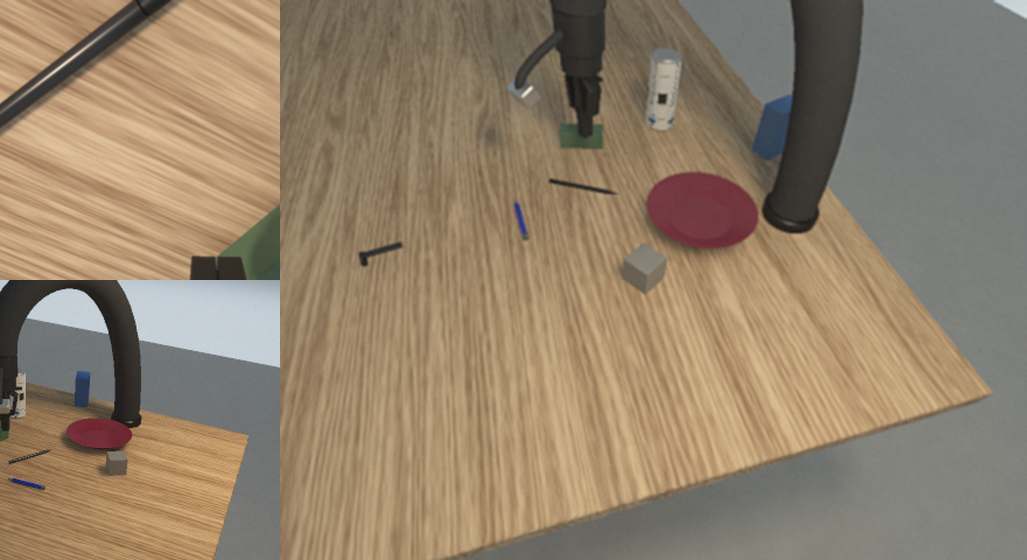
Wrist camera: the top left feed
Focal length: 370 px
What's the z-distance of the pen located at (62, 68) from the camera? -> Depth: 14.2 cm.
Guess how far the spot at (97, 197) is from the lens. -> 17.6 cm from the camera.
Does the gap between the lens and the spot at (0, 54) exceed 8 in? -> no
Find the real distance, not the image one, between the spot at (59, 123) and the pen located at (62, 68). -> Straight line: 2.8 cm.
